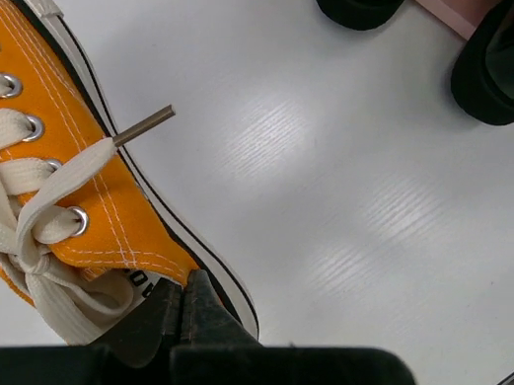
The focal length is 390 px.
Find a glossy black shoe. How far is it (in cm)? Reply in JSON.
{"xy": [360, 9], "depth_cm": 29.1}
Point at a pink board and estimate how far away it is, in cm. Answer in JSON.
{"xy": [461, 8], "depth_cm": 32.2}
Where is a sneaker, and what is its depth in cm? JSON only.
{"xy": [18, 161], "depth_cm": 12.8}
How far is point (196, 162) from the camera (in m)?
0.35
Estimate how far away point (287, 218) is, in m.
0.35
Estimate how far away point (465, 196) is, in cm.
34.6
